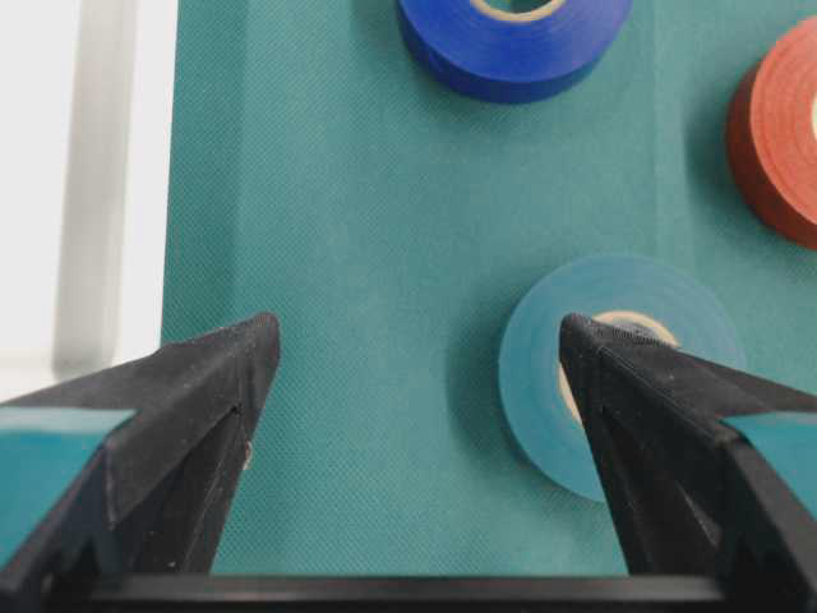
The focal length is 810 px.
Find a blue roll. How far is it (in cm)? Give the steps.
Location: (492, 54)
Edge pixels: (411, 51), (603, 51)
Apparent span = 603 - 411 = 192 px
Real span ~ 5.8 cm
Depth = focal length * real span / apparent span = 810 * 5.8 / 192 = 24.5 cm
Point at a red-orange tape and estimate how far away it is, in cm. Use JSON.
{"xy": [772, 111], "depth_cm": 24.1}
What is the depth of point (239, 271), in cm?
24.6
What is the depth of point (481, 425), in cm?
24.1
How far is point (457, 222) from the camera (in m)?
0.252
